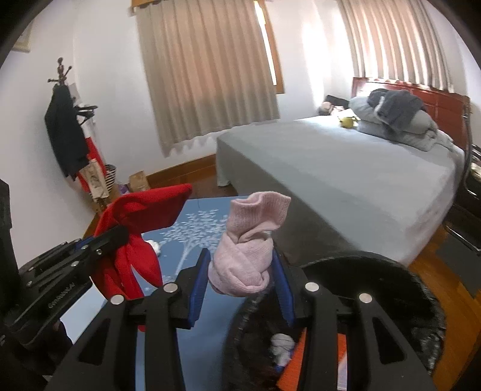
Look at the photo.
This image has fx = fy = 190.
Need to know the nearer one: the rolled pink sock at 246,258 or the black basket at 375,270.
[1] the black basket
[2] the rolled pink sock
[2] the rolled pink sock
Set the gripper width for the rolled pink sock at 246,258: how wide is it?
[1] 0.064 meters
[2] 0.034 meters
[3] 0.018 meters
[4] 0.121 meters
[2] 0.034 meters
